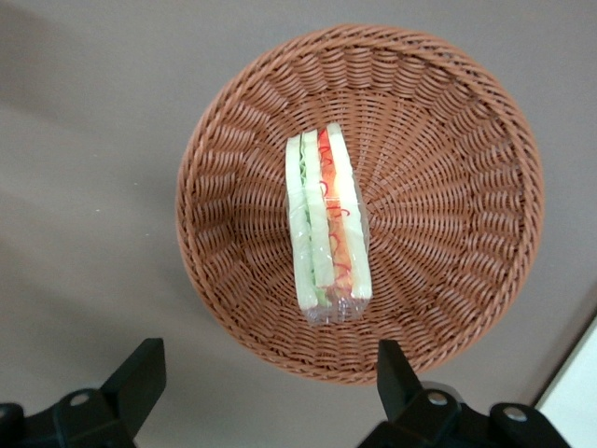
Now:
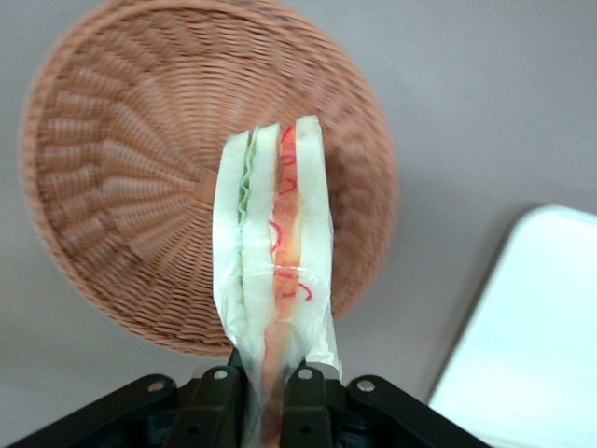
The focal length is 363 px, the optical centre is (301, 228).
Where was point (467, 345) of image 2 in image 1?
[552, 401]
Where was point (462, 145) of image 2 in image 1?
[580, 208]
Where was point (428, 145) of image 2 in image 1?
[550, 203]
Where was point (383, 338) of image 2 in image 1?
[470, 382]
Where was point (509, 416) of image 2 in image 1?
out of view
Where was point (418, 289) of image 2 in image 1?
[513, 338]
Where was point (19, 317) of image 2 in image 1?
[101, 314]
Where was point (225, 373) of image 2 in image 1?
on the gripper
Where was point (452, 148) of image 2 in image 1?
[571, 210]
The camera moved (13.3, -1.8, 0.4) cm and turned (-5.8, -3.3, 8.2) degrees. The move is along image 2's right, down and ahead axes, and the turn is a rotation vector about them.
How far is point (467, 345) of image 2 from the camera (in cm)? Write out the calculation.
Match in image 1: (552, 401)
Lens distortion: small
Corrected for the turn = (552, 401) rotated by (5.8, 3.3, -8.2) degrees = (594, 326)
Disparity in x = 594 - 467 = 127 px
Pixels from centre = 594 - 301 = 293 px
Depth = (focal length * move right - pixels from centre * move ahead) / disparity = (363 * 13.3 - 293 * 0.4) / 127 = (4827.9 - 117.2) / 127 = 4710.7 / 127 = 37.1 cm
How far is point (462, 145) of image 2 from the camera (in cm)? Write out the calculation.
Match in image 1: (580, 208)
Lens distortion: small
Corrected for the turn = (580, 208) rotated by (5.8, 3.3, -8.2) degrees = (611, 125)
Disparity in x = 611 - 462 = 149 px
Pixels from centre = 611 - 301 = 310 px
Depth = (focal length * move right - pixels from centre * move ahead) / disparity = (363 * 13.3 - 310 * 0.4) / 149 = (4827.9 - 124) / 149 = 4703.9 / 149 = 31.6 cm
